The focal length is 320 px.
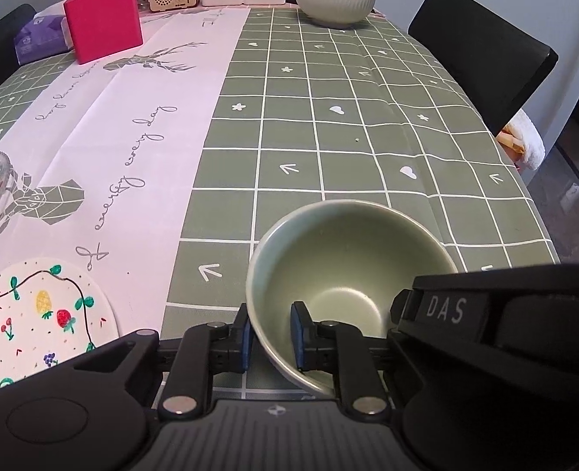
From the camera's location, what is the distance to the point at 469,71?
378mm

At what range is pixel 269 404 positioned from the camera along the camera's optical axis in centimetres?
6.2

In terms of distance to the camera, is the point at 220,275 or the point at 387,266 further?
the point at 220,275

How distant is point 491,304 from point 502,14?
1019 mm

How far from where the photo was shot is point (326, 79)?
1.152ft

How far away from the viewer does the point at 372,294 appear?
176mm

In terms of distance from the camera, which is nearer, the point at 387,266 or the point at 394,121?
the point at 387,266

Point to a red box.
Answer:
(103, 23)

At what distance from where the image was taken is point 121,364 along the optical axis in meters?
0.071

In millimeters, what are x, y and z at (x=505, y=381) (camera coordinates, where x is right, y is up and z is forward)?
(45, -30, 51)

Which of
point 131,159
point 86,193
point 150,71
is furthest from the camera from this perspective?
point 150,71

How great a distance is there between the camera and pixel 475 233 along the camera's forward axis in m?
0.224

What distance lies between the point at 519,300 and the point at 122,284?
0.199 m

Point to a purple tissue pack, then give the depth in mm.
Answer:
[37,36], 397 mm

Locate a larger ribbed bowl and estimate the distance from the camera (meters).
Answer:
[334, 2], 0.430 meters

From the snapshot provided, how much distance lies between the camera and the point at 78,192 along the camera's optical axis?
0.740 ft

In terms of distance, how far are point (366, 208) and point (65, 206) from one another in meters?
0.226

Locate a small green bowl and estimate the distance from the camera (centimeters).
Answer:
(351,263), 17.5 centimeters

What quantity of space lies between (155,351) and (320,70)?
1.230ft

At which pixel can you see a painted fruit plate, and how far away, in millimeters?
(28,324), 152 millimeters

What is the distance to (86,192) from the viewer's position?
226mm

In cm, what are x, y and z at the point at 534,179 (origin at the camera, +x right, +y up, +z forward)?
(143.1, 32.0, 146.5)
